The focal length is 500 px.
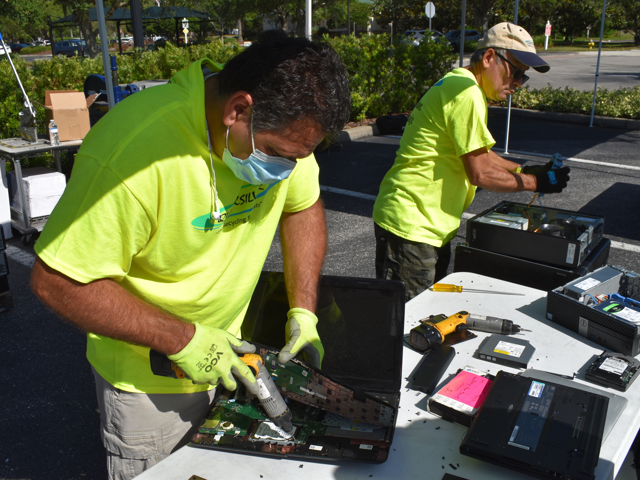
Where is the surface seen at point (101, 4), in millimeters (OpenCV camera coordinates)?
(-2278, -2447, 5227)

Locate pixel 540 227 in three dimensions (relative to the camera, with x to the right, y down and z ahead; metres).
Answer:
(1.15, -0.07, 2.58)

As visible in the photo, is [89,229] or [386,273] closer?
[89,229]

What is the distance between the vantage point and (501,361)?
5.79ft

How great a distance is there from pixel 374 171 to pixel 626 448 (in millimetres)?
6150

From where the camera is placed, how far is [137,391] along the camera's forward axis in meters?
1.38

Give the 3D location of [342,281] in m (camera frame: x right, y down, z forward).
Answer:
(0.08, 0.14, 1.74)

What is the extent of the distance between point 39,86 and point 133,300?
7.70 metres

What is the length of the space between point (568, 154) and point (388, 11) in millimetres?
32443

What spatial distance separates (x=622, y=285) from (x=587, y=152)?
708 cm

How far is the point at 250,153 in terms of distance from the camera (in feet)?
4.15

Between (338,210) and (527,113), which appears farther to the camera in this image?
(527,113)

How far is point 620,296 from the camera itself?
6.40 feet

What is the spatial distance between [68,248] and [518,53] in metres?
2.21

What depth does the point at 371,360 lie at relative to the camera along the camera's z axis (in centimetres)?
164

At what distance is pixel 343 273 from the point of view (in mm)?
4279

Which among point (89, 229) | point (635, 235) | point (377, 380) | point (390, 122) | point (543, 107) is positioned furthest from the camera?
point (543, 107)

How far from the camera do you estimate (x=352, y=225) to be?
5.35 m

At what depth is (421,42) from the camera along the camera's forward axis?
451 inches

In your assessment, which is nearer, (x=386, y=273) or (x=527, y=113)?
(x=386, y=273)

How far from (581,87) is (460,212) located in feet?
50.4

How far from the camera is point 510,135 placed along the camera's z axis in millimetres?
9698

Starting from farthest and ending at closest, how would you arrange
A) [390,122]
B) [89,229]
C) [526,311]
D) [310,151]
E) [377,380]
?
[390,122] > [526,311] > [377,380] > [310,151] > [89,229]
